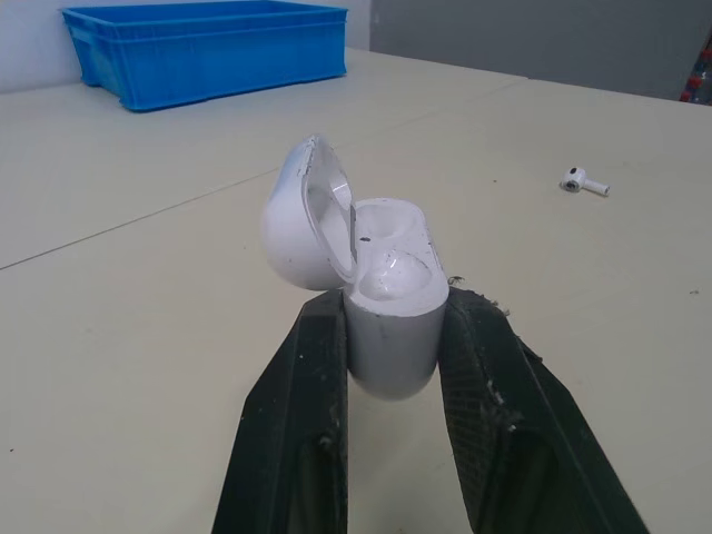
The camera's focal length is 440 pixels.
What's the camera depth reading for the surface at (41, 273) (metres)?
approx. 0.218 metres
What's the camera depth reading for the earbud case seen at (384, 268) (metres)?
approx. 0.085 metres
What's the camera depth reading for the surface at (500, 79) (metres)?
approx. 0.587 metres
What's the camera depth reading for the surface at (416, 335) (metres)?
approx. 0.080 metres
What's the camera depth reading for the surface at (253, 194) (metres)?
approx. 0.292 metres
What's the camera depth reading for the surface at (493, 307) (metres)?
approx. 0.081 metres
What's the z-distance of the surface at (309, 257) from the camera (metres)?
approx. 0.080 metres
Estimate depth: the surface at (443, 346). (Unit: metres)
approx. 0.085 metres
